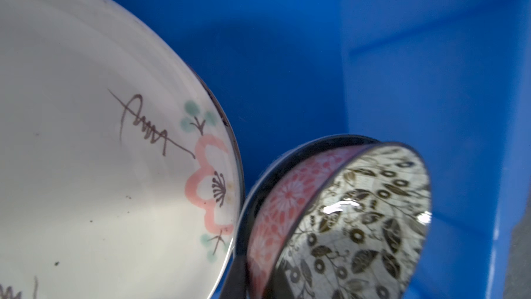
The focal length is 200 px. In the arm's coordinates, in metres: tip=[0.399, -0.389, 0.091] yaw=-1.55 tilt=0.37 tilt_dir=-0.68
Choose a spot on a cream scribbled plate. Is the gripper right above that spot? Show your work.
Cream scribbled plate: pixel (58, 164)
Spot straight below the gripper: (251, 270)
Offset right in the image ≈ -0.089 m
Offset up in the image ≈ 0.044 m
Image right, in the arm's axes = (cos(yaw), sin(yaw)) = (cos(-1.55), sin(-1.55)) = (0.021, -1.000)
Image up, in the arm's axes = (-sin(yaw), cos(yaw)) = (1.000, 0.021)
Move = offset right × image right + offset up × image up = -0.089 × (0.021, -1.000) + 0.044 × (1.000, 0.021) = (0.042, 0.090) m
Target = tip + move = (0.399, -0.389) + (0.042, 0.090) = (0.441, -0.299) m
Distance to move = √(0.042² + 0.090²) = 0.099 m
Lined up (within 0.02 m)? 0.099 ≥ 0.02, so no
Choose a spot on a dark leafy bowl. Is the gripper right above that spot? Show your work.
Dark leafy bowl: pixel (358, 240)
Spot straight below the gripper: (251, 270)
Offset right in the image ≈ 0.081 m
Offset up in the image ≈ -0.012 m (as if seen from straight overhead; perspective puts the point's pixel above the landing spot)
Image right, in the arm's axes = (cos(yaw), sin(yaw)) = (cos(-1.55), sin(-1.55)) = (0.021, -1.000)
Image up, in the arm's axes = (-sin(yaw), cos(yaw)) = (1.000, 0.021)
Move = offset right × image right + offset up × image up = 0.081 × (0.021, -1.000) + (-0.012) × (1.000, 0.021) = (-0.010, -0.081) m
Target = tip + move = (0.399, -0.389) + (-0.010, -0.081) = (0.389, -0.470) m
Distance to move = √((-0.010)² + (-0.081)²) = 0.082 m
Lined up (within 0.02 m)? 0.082 ≥ 0.02, so no
